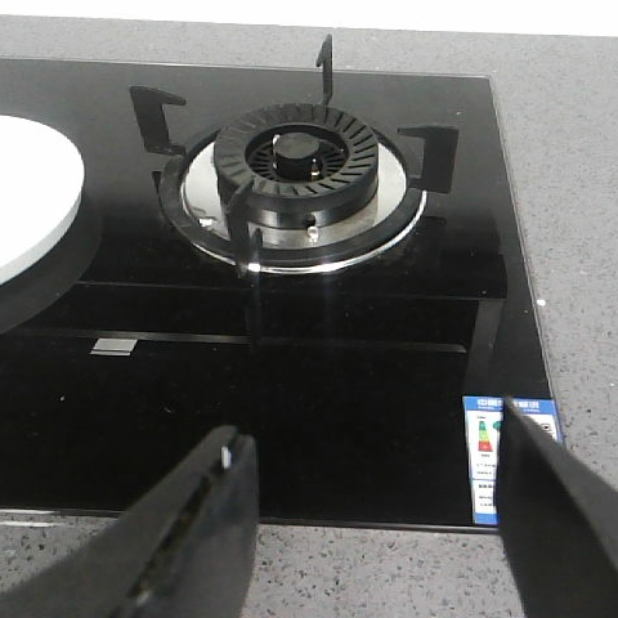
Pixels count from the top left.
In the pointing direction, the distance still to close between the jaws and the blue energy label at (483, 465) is 0.151 m.
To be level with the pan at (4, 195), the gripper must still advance 0.321 m.
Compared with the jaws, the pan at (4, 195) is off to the left.
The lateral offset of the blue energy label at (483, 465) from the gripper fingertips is 0.053 m right.
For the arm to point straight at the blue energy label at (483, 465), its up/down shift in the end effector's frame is 0.107 m down.
